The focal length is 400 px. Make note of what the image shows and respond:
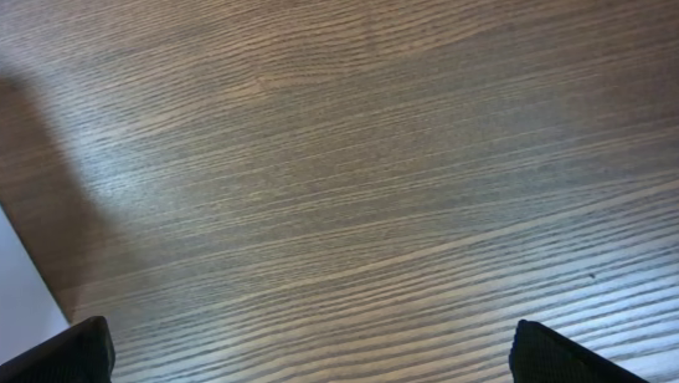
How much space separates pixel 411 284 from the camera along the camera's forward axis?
264mm

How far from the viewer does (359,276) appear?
26.2 cm

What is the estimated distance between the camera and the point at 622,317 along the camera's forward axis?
10.63 inches

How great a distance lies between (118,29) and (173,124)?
0.069 meters

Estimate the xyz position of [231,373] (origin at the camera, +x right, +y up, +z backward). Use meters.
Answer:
(-0.073, -0.122, -0.266)

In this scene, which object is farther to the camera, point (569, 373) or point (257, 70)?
point (257, 70)

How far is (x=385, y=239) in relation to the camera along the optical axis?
0.261 meters

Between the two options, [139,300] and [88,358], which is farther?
[139,300]

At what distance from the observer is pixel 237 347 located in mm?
264

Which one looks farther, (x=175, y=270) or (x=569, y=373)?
(x=175, y=270)

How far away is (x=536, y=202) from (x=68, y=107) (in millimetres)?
305

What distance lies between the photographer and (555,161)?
0.260m

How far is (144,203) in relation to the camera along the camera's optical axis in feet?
0.834

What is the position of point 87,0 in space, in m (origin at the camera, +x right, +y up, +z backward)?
(-0.159, 0.120, -0.242)

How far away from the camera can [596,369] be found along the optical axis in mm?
72

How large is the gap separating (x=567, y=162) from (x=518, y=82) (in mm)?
59

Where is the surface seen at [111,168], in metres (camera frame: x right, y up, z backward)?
(-0.148, 0.015, -0.251)

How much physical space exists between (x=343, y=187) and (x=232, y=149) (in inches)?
2.92

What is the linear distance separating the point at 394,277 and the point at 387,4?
0.562 feet

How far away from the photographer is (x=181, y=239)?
25.7 cm

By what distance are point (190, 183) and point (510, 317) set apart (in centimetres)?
22.5
